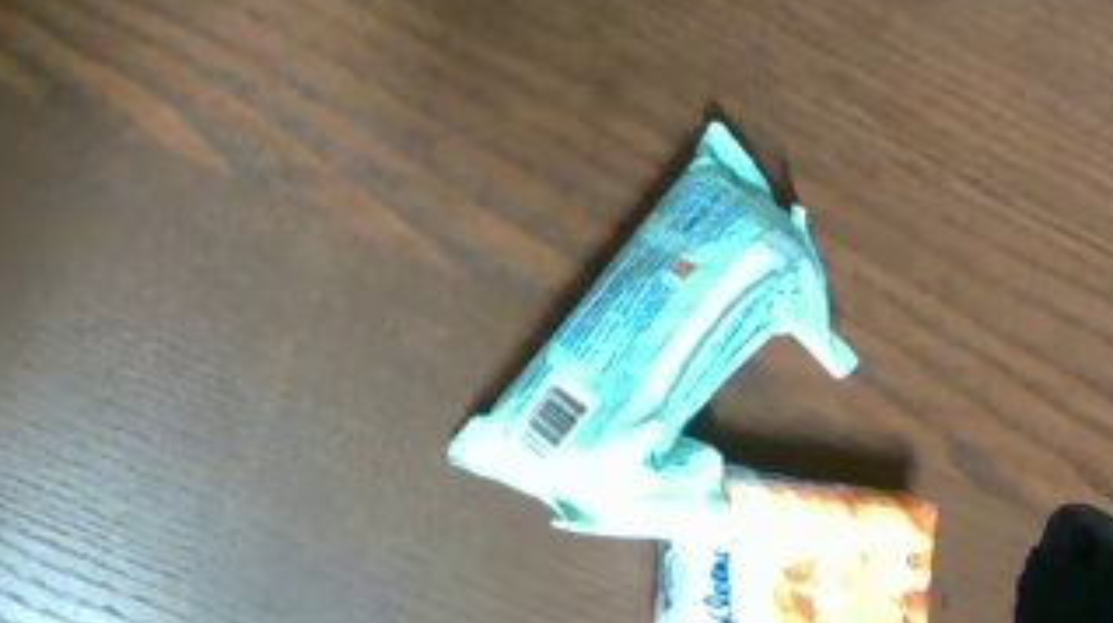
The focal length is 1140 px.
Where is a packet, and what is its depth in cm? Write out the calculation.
Pixel: (796, 596)
Edge pixels: (661, 559), (929, 593)
Apparent size = sqrt((929 - 661)^2 + (593 - 559)^2) = 270 px
Physical size: about 7.8 cm
Depth = focal length * physical size / apparent size = 1140 * 7.8 / 270 = 32.9 cm
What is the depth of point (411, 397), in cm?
34.0
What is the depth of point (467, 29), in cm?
35.5
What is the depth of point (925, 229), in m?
0.370
